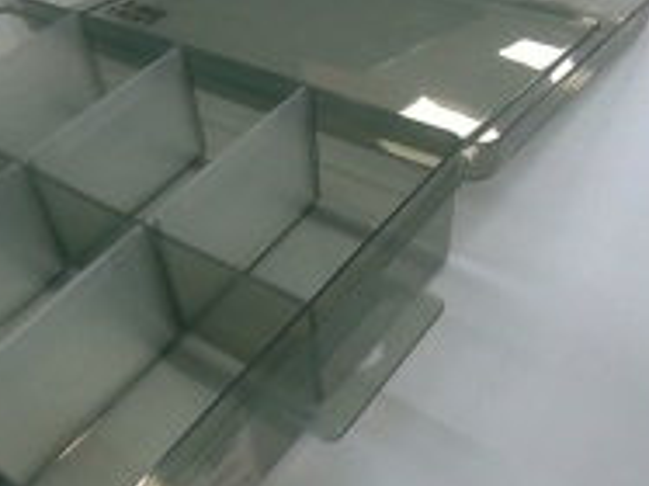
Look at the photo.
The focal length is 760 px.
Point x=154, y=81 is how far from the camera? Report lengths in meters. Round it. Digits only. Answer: 0.23
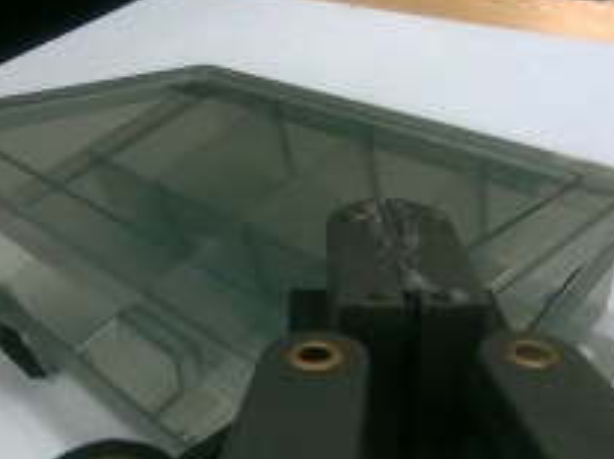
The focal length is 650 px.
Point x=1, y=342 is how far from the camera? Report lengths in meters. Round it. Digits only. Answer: 0.21
